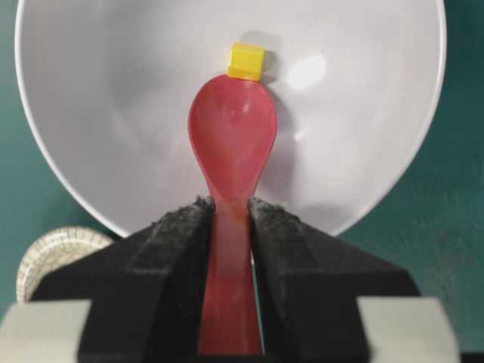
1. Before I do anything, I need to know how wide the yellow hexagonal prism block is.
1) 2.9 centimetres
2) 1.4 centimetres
2
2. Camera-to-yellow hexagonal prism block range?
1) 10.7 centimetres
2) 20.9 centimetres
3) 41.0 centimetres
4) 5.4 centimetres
2
